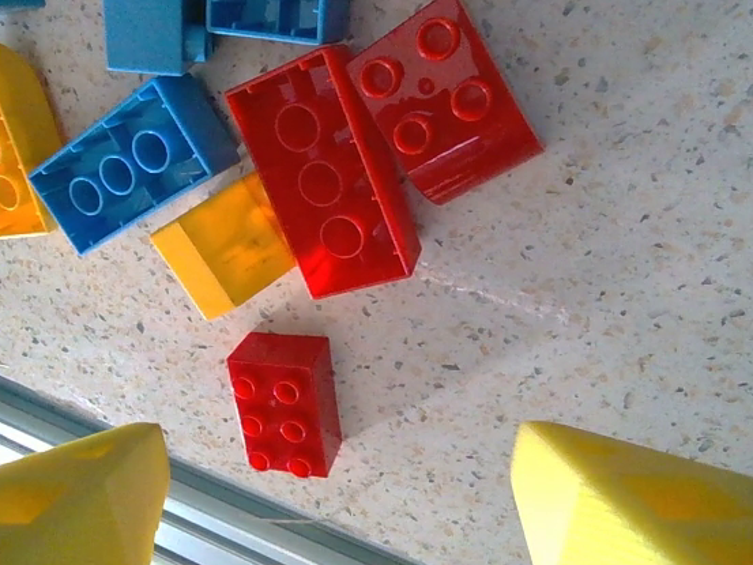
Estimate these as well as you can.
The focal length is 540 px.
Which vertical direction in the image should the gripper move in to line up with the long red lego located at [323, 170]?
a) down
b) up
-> b
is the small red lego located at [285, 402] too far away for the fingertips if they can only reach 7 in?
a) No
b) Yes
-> a
